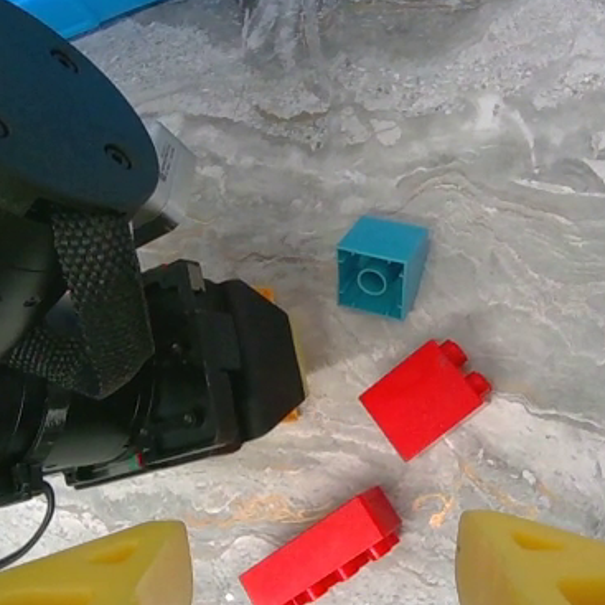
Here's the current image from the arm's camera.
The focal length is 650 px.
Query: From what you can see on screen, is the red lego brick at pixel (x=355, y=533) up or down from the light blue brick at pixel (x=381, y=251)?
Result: Down
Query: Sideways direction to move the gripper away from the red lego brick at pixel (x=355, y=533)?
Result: Left
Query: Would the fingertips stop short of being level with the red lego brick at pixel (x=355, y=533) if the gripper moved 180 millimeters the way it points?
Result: No
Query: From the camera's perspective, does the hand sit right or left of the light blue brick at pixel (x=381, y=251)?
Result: Left
